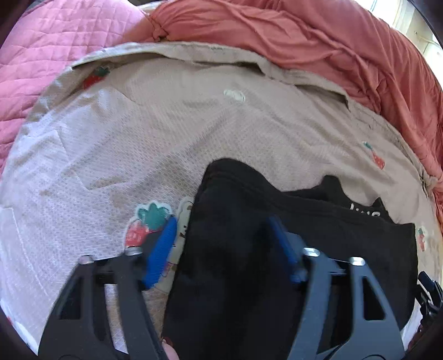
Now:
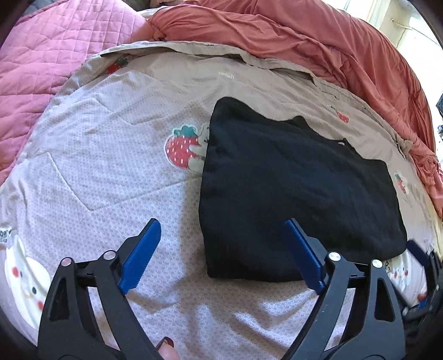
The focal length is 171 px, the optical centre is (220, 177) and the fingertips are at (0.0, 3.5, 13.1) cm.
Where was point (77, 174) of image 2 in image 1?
[36, 252]
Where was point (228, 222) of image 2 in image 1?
out of view
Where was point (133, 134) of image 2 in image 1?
[87, 208]
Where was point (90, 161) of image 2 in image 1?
[45, 238]
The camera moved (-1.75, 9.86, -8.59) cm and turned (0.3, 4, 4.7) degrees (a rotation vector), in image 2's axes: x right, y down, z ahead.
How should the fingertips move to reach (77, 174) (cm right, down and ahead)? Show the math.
Match in image 1: (36, 252)
Lens distortion: too large to triangulate
Depth by eye ≈ 15.3 cm
Right of the camera ≈ -17.5 cm
Down from the camera ≈ -0.3 cm
From the fingertips = (right, down, depth) - fingertips = (-17.5, -0.3, 15.3) - (0.0, 3.5, 13.1) = (-17.5, -3.8, 2.2) cm
Between the fingers? no
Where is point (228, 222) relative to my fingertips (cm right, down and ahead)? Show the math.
Match in image 1: out of view, so can't triangulate
Depth by eye ≈ 13.7 cm
Right of the camera ≈ 0.6 cm
Down from the camera ≈ 3.8 cm
From the fingertips = (right, down, depth) - fingertips = (0.6, 3.8, 13.7) - (0.0, 3.5, 13.1) = (0.6, 0.3, 0.6) cm
Between the fingers? maybe
